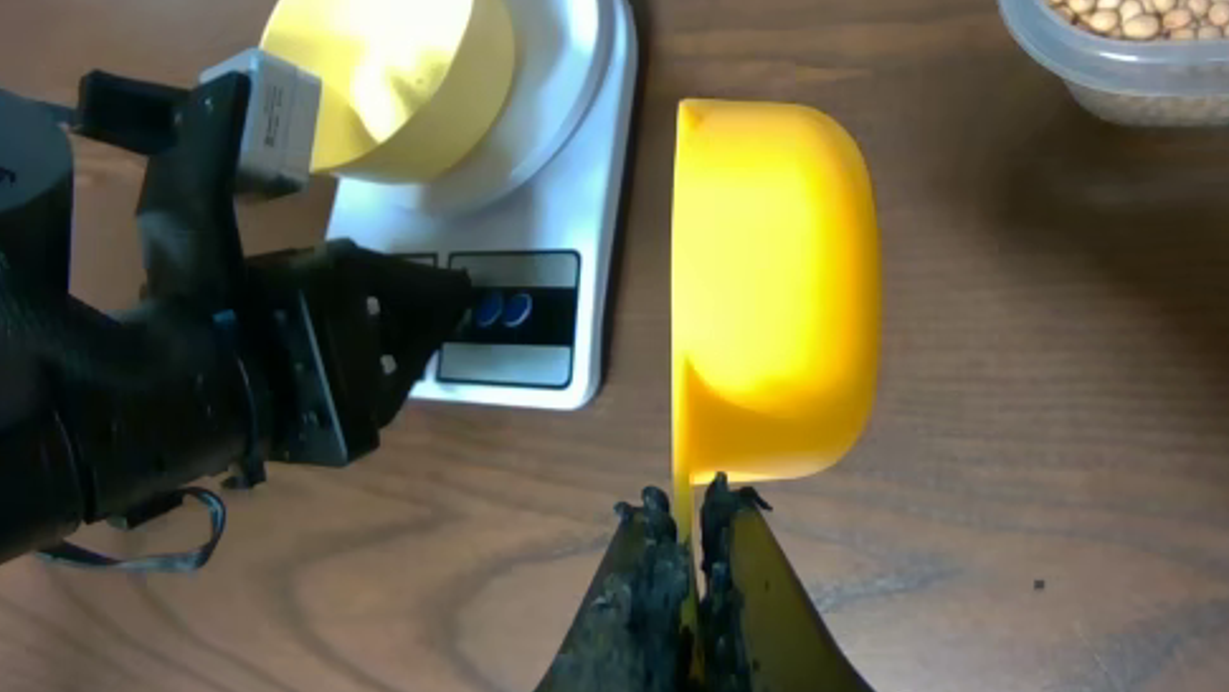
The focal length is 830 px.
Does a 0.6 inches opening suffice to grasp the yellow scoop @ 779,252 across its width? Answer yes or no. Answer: No
